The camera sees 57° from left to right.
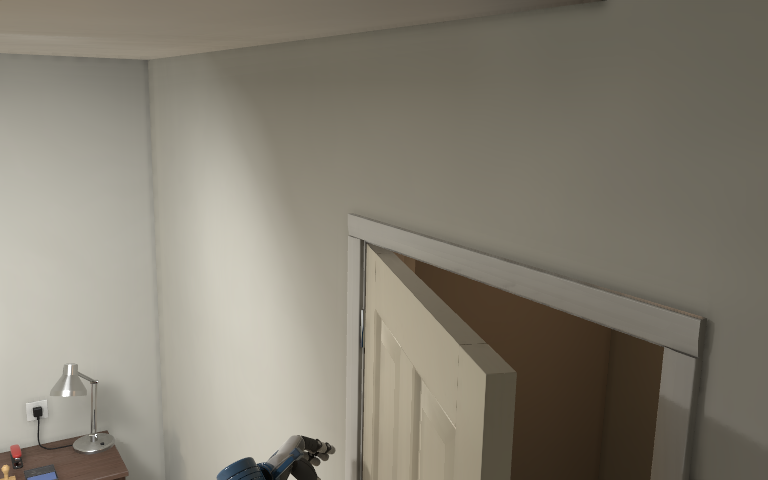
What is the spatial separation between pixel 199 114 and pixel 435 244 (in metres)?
1.466

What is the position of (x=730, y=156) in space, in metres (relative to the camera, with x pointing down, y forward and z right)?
(-0.099, 0.847, 0.412)

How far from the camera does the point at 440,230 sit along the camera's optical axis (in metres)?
1.355

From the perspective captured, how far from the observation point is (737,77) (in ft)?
2.726

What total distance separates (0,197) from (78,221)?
0.308 metres

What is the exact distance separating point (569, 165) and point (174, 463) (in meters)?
2.765

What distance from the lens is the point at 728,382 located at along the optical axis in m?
0.874

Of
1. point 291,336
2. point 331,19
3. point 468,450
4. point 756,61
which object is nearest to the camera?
point 756,61

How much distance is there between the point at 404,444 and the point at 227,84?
141.1cm

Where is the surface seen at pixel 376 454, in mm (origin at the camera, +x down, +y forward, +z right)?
(476, 1579, -17)

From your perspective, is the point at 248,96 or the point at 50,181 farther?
the point at 50,181

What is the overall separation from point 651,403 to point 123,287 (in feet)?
7.334

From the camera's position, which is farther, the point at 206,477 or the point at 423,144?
the point at 206,477

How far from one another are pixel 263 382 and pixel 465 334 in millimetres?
1351

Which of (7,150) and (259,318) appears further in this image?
(7,150)

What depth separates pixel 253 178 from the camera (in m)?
2.140

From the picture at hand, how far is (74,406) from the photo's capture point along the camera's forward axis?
10.335 feet

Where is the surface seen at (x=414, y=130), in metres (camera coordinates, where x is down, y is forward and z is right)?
(-0.215, 1.400, 0.060)

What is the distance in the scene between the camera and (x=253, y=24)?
4.669 feet

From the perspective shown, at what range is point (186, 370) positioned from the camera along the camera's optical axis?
295.4 cm

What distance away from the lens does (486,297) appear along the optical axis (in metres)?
2.274

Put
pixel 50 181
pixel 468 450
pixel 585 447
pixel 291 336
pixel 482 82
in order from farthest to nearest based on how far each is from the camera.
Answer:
pixel 50 181
pixel 585 447
pixel 291 336
pixel 482 82
pixel 468 450

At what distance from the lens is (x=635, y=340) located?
8.346 feet
